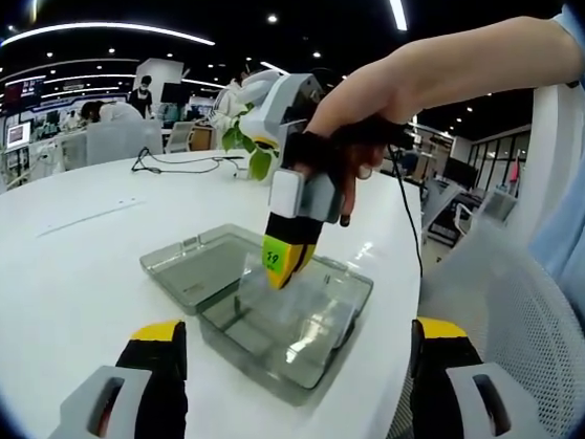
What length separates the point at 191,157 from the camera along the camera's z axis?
0.95 metres

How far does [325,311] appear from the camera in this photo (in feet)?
0.80

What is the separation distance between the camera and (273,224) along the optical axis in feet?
0.53

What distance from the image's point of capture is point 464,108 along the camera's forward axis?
3.64 m

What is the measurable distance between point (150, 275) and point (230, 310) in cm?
9.8

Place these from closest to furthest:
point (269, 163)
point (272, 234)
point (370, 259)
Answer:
point (272, 234) → point (370, 259) → point (269, 163)

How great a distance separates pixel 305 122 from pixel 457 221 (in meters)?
2.61

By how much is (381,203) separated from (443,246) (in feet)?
7.84

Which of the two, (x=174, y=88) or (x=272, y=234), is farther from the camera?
(x=174, y=88)

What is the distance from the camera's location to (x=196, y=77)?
420.0 centimetres

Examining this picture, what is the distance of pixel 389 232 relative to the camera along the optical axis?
525mm

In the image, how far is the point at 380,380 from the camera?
15.9cm

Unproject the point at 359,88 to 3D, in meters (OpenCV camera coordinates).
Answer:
(0.044, -0.089, 0.126)

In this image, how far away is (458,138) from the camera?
4.48m

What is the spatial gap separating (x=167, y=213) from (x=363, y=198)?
647 millimetres

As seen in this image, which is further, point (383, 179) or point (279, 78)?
point (383, 179)

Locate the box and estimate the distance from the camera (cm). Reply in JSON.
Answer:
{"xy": [271, 356], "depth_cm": 17.5}

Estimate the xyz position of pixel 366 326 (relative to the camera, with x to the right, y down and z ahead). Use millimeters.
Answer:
(87, 126, 229)
